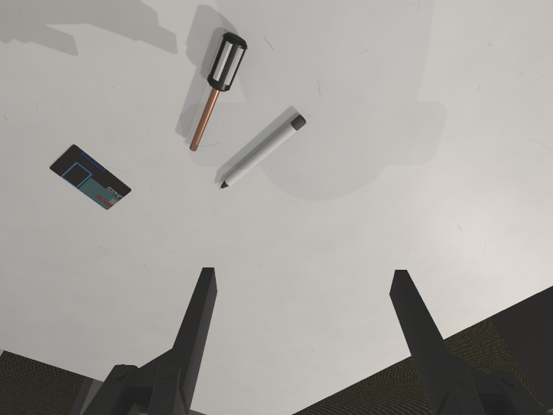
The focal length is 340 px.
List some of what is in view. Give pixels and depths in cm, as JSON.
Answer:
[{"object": "card", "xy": [90, 177], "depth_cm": 43.2}, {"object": "marker", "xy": [264, 151], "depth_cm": 40.4}, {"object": "screwdriver", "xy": [221, 76], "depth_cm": 33.7}]

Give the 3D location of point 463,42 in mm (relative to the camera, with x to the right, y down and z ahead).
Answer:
(195, -171, 349)

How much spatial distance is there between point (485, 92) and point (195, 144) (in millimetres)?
337

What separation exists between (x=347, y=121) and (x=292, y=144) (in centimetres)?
7.1

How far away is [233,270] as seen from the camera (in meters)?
0.55

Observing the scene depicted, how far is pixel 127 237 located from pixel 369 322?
46.0 centimetres

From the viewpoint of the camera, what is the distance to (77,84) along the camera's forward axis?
36.3 cm

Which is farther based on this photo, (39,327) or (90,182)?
(39,327)

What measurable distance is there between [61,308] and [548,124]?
78.3 cm

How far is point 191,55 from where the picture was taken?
1.145ft

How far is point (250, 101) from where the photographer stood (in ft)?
1.25

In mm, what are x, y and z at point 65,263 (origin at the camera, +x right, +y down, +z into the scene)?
(-330, 88, 525)

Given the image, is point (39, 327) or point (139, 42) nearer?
point (139, 42)

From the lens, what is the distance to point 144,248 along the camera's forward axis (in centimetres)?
51.0

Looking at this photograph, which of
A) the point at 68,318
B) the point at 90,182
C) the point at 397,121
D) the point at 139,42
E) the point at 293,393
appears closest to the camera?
the point at 139,42

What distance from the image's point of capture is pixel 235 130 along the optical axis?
400 mm

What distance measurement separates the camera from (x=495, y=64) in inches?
14.29

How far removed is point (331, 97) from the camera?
0.38 metres
